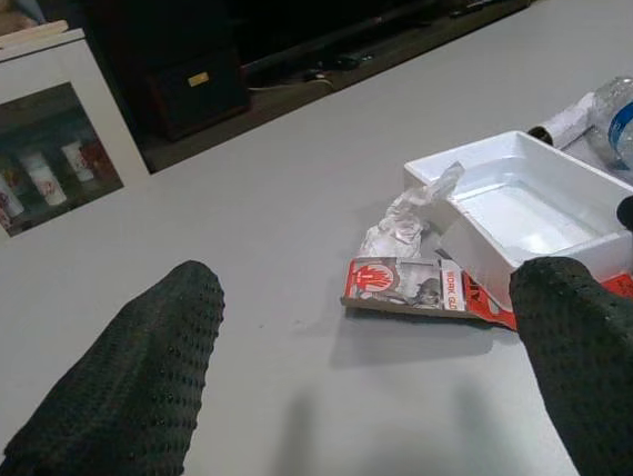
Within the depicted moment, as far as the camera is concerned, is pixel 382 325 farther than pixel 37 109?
No

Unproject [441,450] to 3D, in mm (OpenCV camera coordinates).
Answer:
(54, 92, 189)

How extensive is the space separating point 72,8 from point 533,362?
3.925ft

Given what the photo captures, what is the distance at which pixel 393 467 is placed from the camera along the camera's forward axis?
0.616 ft

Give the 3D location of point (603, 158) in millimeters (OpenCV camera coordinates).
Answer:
(230, -64, 352)

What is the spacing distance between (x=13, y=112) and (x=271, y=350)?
83.8 cm

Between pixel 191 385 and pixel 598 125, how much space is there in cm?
40.4

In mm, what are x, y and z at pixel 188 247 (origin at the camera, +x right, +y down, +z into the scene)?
(-109, 8, 388)

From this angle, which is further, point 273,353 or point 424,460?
point 273,353

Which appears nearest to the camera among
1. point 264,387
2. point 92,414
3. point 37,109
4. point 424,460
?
point 92,414

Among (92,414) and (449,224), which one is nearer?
(92,414)

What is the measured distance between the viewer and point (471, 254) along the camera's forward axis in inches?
9.91

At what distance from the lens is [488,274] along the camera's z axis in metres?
0.239

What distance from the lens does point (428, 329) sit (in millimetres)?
248

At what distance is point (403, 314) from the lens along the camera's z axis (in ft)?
0.860

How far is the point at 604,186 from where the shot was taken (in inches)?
10.34

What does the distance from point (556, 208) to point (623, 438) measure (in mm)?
272

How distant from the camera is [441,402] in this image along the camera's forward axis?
0.208 meters

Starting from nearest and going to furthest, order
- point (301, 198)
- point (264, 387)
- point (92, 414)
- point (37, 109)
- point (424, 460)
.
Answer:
point (92, 414)
point (424, 460)
point (264, 387)
point (301, 198)
point (37, 109)

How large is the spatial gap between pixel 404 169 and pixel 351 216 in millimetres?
67

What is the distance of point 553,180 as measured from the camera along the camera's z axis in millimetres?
306

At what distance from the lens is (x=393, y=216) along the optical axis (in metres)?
0.303

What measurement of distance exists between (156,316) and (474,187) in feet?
1.007
